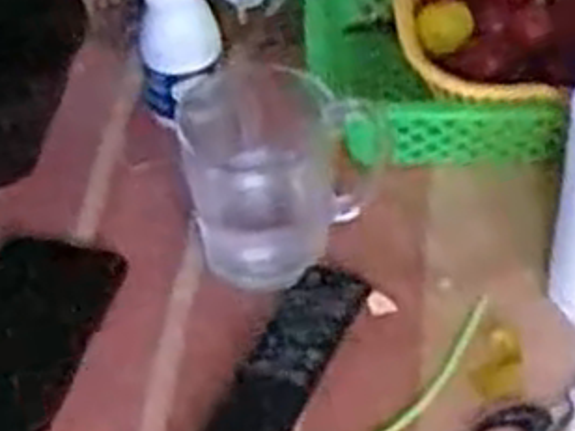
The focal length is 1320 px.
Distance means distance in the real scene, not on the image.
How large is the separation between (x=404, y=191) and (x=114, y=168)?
167mm

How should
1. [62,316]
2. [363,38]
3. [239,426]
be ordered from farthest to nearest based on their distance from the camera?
[363,38]
[62,316]
[239,426]

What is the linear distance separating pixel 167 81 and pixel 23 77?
0.086 m

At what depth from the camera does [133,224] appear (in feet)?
2.448

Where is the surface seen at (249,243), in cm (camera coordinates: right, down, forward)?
(-2.1, 1.5, 71.0)

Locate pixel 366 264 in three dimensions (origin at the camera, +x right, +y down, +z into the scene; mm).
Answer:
(44, 27, 745)

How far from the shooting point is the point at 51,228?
74.6 centimetres

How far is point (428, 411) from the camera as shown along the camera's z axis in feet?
2.138

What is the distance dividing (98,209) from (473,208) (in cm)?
21.2

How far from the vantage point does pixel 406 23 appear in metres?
0.815

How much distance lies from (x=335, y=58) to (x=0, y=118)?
8.65 inches

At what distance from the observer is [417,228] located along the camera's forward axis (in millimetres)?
751

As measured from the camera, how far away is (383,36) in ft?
2.804

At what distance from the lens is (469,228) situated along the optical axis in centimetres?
74.7

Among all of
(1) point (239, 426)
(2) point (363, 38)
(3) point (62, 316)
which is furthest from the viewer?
(2) point (363, 38)

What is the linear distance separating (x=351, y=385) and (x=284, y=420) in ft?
0.143

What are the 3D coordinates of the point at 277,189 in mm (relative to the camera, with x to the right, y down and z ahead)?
(-6, -14, 713)

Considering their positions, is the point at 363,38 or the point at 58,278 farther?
the point at 363,38

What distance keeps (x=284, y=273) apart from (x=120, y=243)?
9.7 centimetres

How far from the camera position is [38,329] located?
0.702 metres

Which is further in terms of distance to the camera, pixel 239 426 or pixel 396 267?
pixel 396 267

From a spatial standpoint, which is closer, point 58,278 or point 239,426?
point 239,426

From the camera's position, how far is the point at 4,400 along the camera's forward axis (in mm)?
666
